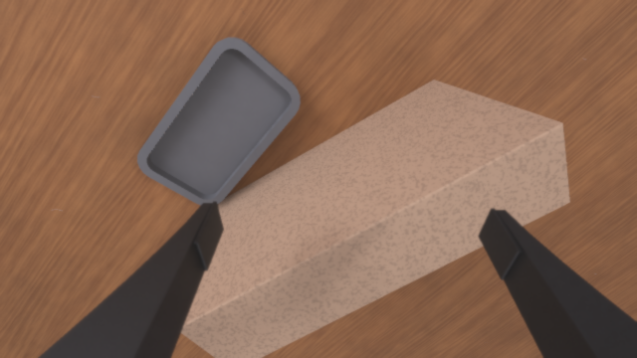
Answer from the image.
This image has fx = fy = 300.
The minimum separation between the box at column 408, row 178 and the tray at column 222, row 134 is 0.4 cm.
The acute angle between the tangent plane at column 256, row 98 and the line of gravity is 90°.
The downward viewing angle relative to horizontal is 61°.
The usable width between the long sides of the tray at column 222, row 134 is 5.7 cm.
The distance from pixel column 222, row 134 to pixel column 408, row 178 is 14.4 cm.
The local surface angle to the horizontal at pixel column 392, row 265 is 0°.
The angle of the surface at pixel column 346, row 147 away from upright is 0°.
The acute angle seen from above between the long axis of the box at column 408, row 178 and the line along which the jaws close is 29°.
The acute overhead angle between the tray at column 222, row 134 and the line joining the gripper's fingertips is 48°.
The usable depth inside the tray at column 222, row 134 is 0.8 cm.
